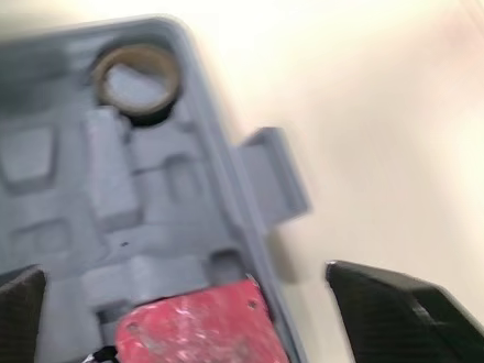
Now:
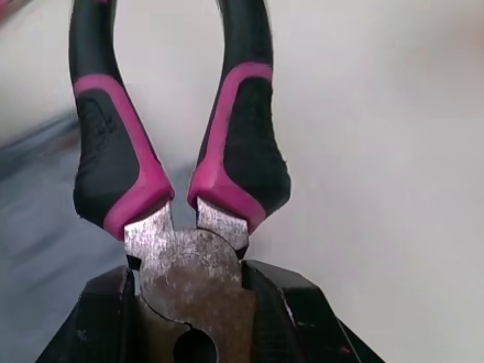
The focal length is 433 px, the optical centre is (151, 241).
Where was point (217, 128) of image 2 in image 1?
moved
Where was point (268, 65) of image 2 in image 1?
moved
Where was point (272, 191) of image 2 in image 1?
moved
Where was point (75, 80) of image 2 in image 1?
moved
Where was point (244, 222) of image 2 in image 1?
moved
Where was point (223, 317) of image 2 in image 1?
moved
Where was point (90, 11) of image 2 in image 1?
moved
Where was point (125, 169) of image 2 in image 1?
moved
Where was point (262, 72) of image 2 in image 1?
moved
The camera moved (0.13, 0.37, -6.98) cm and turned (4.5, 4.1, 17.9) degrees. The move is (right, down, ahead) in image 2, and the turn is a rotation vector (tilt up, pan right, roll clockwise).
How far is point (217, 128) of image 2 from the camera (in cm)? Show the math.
In image 1: it moved, so can't triangulate
Depth by eye ≈ 9.1 cm
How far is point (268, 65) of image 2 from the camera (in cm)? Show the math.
In image 1: it moved, so can't triangulate
Depth by eye ≈ 9.8 cm
